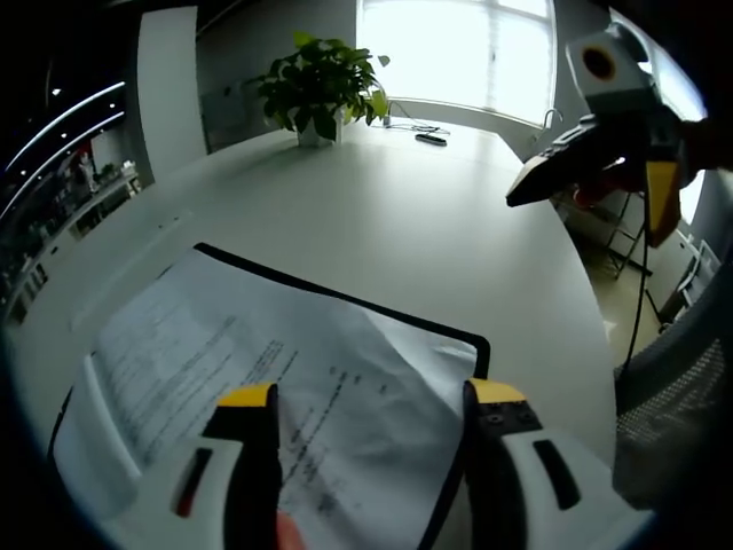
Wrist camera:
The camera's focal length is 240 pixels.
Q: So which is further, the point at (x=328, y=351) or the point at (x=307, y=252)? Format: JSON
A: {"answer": "point at (x=307, y=252)"}
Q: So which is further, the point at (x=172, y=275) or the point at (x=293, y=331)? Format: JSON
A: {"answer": "point at (x=172, y=275)"}
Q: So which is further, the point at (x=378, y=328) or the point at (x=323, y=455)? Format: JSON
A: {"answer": "point at (x=378, y=328)"}
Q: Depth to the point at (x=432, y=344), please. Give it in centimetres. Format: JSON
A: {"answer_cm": 13.9}
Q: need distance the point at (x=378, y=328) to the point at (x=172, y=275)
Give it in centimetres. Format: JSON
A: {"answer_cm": 21.9}
